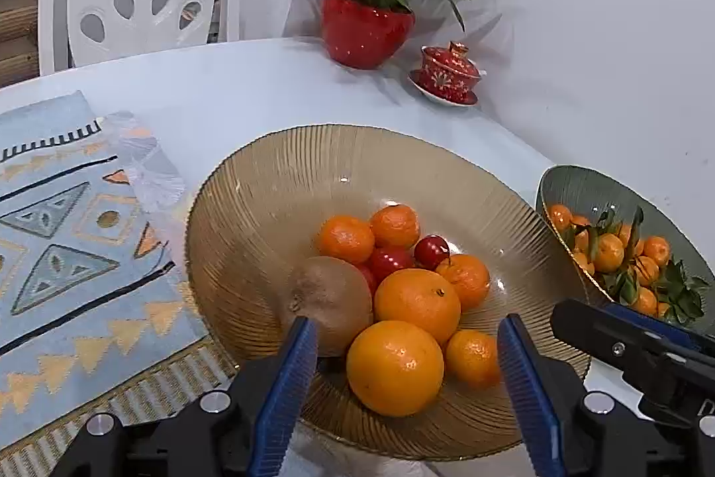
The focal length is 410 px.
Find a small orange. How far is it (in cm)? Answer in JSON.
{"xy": [343, 236], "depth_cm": 29.2}
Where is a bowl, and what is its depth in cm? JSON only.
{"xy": [259, 212], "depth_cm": 28.5}
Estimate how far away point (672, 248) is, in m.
0.445
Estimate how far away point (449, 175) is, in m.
0.362
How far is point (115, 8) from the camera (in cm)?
45.2
